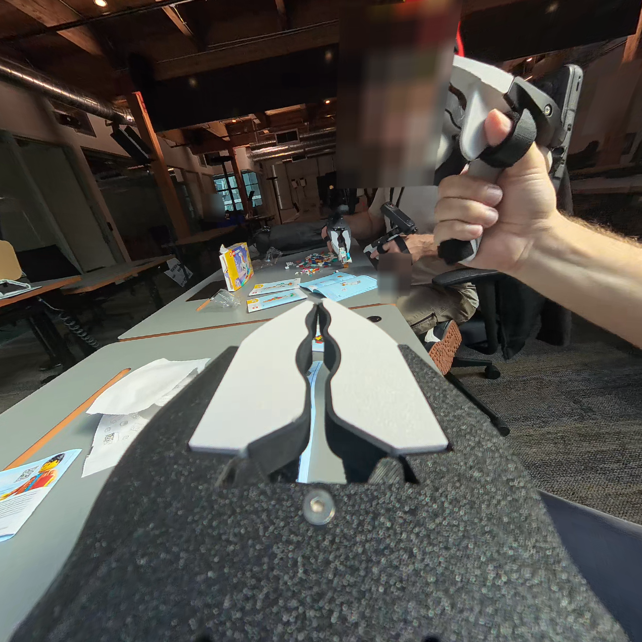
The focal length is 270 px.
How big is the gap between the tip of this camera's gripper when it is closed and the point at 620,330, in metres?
0.27

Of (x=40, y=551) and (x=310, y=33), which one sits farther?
(x=310, y=33)

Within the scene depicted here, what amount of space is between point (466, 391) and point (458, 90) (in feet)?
3.86

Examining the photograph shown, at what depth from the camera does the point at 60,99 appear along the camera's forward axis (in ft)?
11.03

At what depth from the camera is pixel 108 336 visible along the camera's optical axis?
281.8cm

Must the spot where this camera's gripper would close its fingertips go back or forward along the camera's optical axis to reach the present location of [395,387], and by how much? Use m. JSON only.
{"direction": "back", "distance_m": 0.064}

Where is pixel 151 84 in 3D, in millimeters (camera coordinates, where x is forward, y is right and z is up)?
(4065, -2556, 3570)

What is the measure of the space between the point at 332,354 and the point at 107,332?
365.4 centimetres

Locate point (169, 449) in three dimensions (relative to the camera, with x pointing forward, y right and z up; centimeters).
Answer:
(6.2, -3.5, -3.0)

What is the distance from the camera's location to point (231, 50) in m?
3.89

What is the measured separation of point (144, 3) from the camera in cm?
324.6

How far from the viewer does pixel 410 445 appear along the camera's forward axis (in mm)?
64

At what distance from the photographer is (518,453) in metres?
1.01

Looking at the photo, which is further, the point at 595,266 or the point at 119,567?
the point at 595,266

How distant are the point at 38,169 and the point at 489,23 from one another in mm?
6742

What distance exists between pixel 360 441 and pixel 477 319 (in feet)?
3.67

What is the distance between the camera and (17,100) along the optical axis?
12.100ft

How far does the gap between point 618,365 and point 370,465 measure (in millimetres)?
1955

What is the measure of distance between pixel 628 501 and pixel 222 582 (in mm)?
1335

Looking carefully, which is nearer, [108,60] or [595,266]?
[595,266]

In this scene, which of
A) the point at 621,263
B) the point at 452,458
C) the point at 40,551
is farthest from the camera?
the point at 40,551

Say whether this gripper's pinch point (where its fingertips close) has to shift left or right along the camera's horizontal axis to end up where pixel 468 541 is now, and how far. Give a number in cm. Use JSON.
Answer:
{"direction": "right", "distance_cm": 2.5}

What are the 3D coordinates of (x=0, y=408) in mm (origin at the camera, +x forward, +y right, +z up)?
(1891, -2250, -616)

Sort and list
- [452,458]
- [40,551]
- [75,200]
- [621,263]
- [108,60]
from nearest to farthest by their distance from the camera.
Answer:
[452,458] < [621,263] < [40,551] < [108,60] < [75,200]

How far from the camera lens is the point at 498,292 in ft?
3.21

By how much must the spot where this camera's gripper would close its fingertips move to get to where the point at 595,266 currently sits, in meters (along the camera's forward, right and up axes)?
(0.080, 0.228, 0.035)

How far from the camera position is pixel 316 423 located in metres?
0.34
